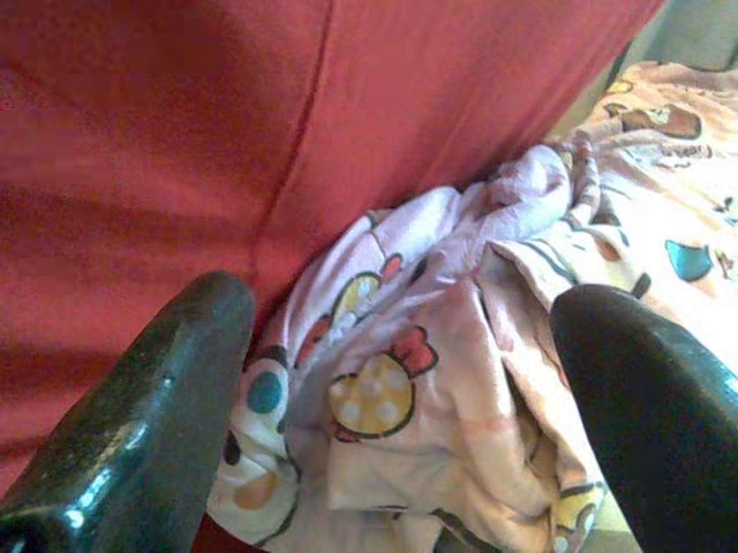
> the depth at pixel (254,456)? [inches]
12.0 in
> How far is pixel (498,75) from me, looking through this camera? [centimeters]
39.4 cm
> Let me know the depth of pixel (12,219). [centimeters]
13.1 cm
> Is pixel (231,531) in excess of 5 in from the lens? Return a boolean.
true
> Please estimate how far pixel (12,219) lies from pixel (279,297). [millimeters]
236 mm
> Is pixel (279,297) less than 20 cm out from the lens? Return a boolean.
false
